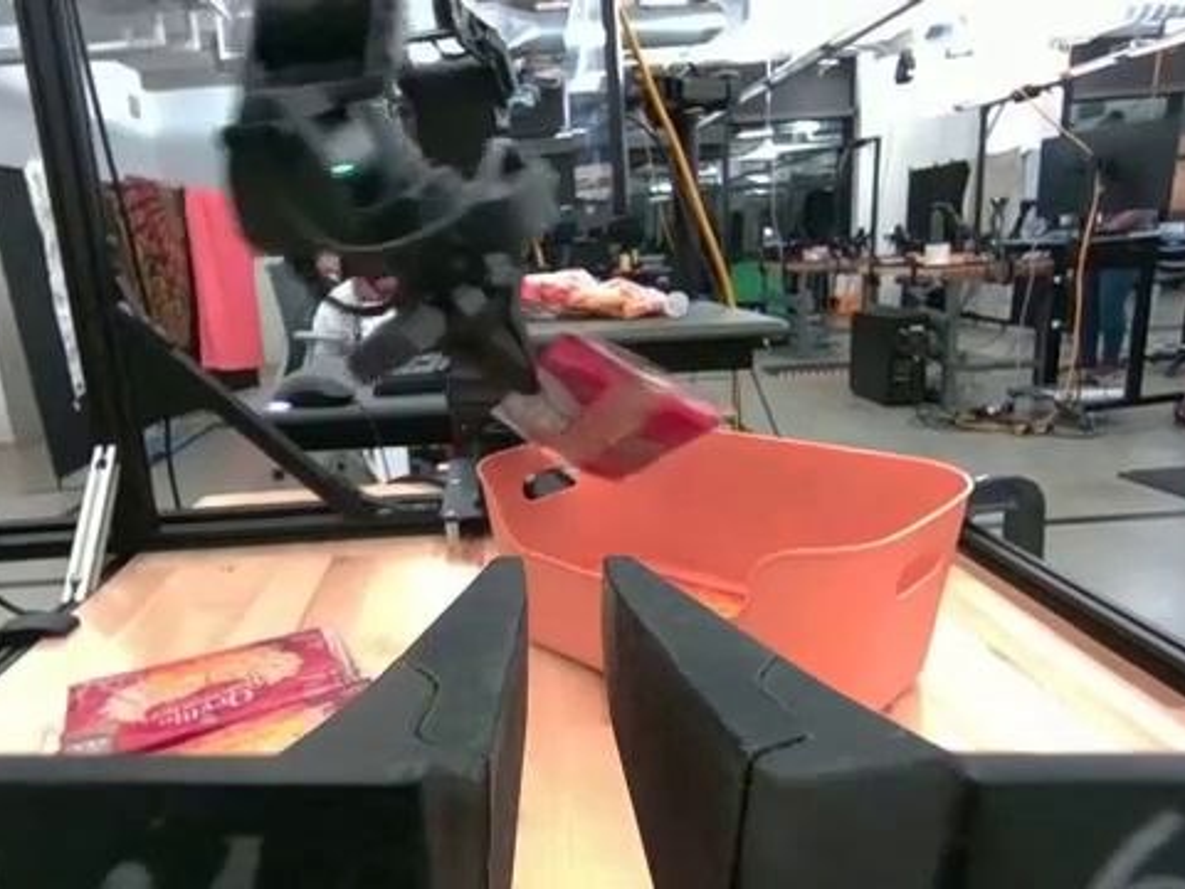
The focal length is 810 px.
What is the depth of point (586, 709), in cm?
46.4
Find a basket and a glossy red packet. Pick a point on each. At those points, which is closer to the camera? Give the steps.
Basket: at (739, 502), depth ~ 60.2 cm
Glossy red packet: at (146, 707), depth ~ 47.4 cm
Depths: 47.4 < 60.2
Closer: glossy red packet
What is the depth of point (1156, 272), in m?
3.877
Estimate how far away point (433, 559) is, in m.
0.707
